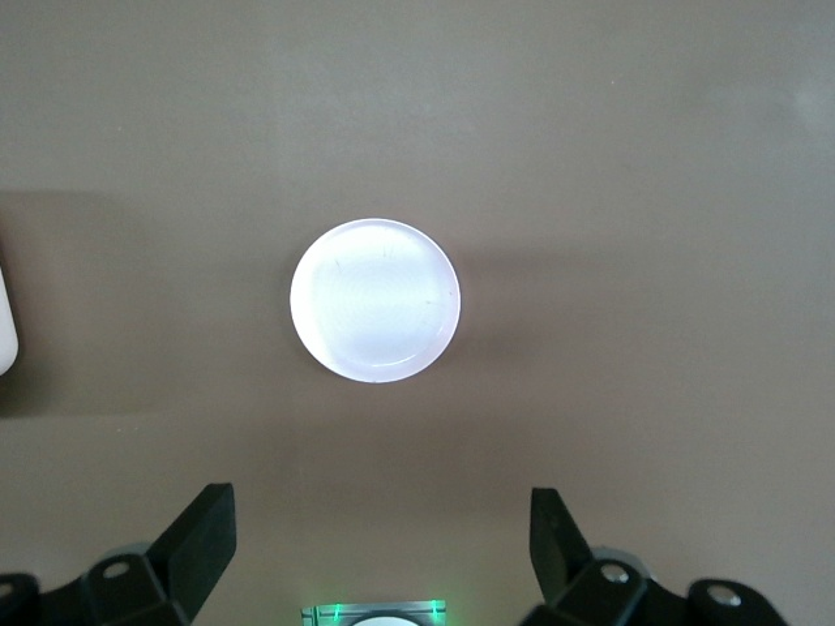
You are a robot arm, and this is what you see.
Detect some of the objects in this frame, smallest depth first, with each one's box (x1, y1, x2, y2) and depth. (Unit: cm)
1. white plastic object: [0, 271, 18, 374]; 54.3 cm
2. white plastic object: [290, 218, 461, 382]; 57.1 cm

